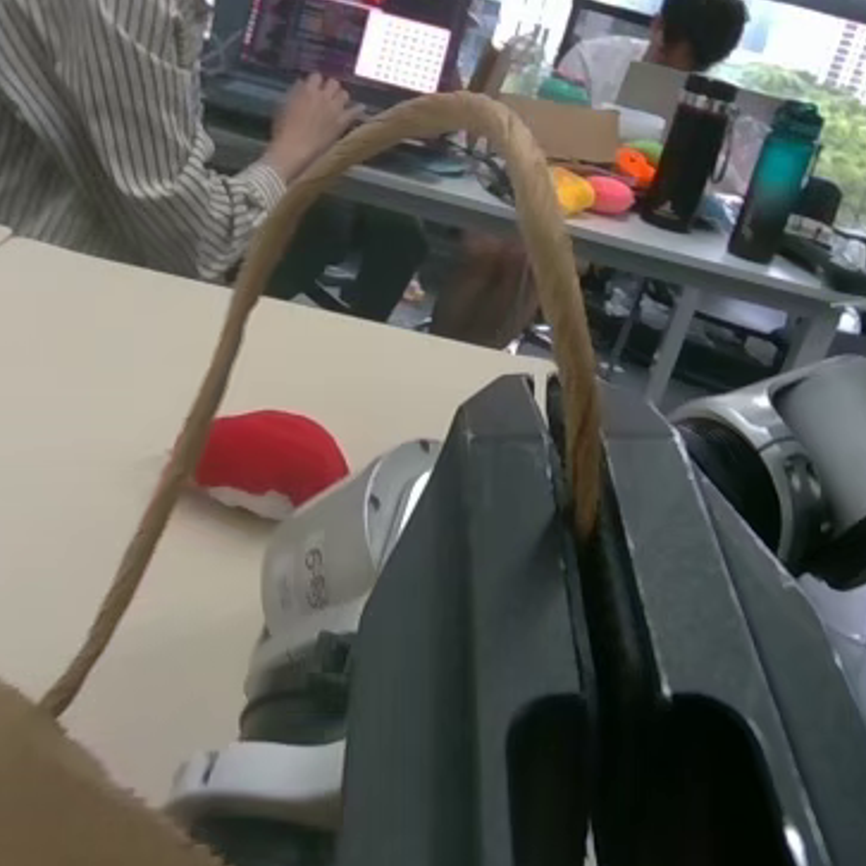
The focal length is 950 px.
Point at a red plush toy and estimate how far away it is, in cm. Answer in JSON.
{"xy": [266, 461], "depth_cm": 42.7}
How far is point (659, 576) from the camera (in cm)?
6.4
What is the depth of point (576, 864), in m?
0.061
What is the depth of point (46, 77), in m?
0.878
